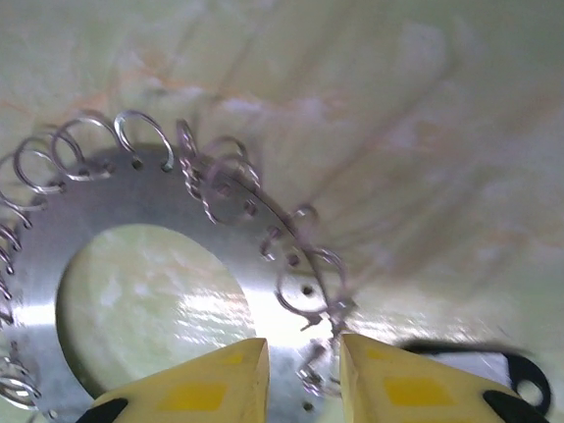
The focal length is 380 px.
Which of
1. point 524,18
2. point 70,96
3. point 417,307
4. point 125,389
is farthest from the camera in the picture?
point 70,96

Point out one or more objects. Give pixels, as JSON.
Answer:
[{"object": "keyring", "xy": [157, 214]}, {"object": "dark-tagged key", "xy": [490, 371]}]

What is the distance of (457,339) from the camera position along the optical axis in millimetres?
123

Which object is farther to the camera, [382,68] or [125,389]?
[382,68]

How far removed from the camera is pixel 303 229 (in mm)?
131

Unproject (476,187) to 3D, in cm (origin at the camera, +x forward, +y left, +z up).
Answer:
(11.4, -6.0, 0.7)

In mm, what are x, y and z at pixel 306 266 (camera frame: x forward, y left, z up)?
(132, -9, -19)

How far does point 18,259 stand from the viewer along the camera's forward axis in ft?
0.55

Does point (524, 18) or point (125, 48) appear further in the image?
point (125, 48)

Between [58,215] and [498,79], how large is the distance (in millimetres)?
166

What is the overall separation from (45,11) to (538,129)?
0.17 metres

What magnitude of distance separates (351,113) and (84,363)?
5.95 inches

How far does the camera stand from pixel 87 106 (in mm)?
145

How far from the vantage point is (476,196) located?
4.51 inches

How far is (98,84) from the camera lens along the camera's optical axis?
0.14 m

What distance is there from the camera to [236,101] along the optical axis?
0.13 m

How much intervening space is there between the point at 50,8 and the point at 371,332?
165mm

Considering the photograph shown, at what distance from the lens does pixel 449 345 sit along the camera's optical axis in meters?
0.12
